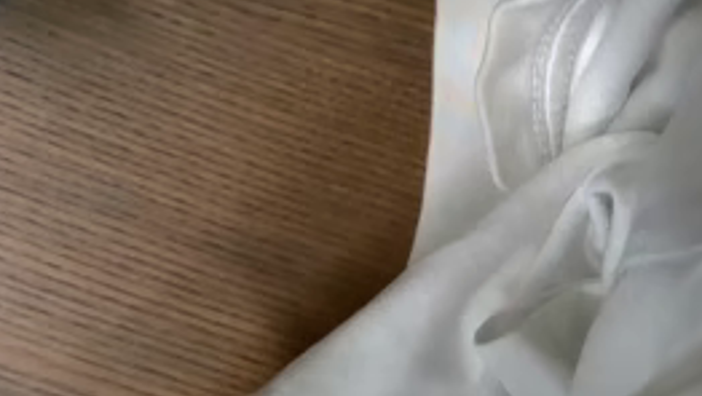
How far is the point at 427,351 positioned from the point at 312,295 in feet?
0.096

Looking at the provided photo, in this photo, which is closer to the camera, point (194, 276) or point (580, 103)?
point (580, 103)

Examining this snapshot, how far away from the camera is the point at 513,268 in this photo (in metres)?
0.167

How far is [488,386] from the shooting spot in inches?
6.82

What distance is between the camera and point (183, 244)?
0.598 feet

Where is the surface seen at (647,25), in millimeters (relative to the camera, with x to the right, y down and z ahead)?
(52, -30, 156)

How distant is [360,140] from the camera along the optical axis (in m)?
0.174

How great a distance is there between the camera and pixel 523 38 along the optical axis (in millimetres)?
157

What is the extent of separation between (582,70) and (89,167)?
0.098 m

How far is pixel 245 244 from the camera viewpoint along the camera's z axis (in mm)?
182

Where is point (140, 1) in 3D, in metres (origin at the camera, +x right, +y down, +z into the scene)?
(-0.040, -0.037, 0.163)

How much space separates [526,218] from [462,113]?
2.3cm

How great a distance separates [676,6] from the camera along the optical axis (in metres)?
0.157

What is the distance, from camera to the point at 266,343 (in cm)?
19.1

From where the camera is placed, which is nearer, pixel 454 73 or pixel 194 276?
pixel 454 73

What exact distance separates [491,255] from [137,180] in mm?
72

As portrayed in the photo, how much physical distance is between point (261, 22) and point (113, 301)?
0.228 ft

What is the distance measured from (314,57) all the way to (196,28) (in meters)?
0.023

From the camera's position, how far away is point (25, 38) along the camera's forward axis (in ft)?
0.542

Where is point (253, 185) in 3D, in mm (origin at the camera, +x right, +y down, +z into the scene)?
(-20, -2, 177)
